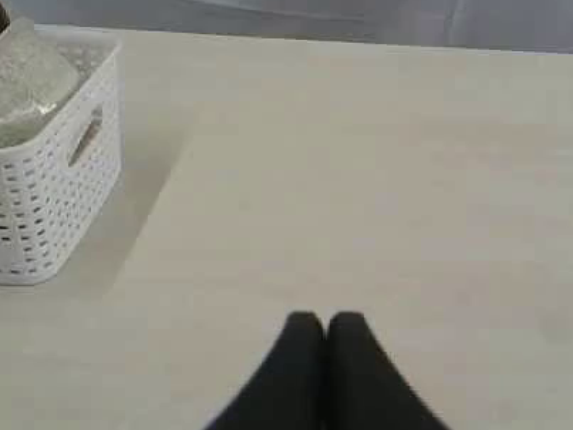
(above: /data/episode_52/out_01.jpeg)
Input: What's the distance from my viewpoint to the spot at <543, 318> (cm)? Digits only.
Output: 37.4
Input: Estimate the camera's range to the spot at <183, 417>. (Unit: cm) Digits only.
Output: 32.0
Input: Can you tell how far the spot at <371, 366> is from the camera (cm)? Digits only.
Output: 9.6
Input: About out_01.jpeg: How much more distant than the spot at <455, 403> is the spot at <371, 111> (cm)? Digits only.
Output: 22.6
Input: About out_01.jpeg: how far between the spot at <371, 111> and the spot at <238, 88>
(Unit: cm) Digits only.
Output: 11.5
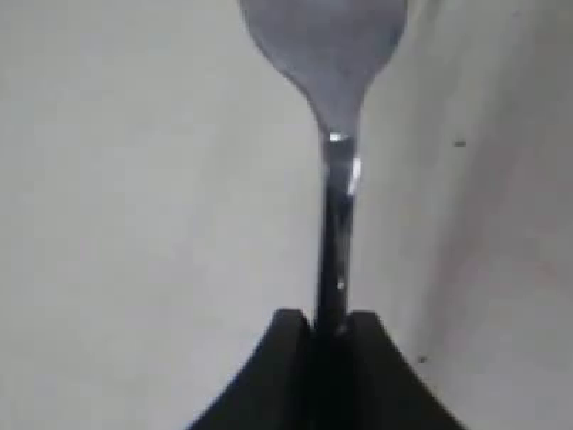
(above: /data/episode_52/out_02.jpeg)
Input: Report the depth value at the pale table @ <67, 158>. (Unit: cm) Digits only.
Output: 21.1
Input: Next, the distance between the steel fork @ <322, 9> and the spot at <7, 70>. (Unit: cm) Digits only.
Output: 14.2
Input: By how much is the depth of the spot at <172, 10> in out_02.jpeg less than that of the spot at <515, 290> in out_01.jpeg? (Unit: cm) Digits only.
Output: 19.2
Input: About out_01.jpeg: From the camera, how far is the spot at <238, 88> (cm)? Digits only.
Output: 58.4
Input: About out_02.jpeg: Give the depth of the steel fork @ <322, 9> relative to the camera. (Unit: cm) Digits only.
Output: 10.3
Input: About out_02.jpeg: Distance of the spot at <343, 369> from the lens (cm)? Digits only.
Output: 9.7
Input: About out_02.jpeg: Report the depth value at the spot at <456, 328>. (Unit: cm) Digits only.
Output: 19.0
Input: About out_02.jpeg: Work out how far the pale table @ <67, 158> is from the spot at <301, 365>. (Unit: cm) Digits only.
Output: 13.8
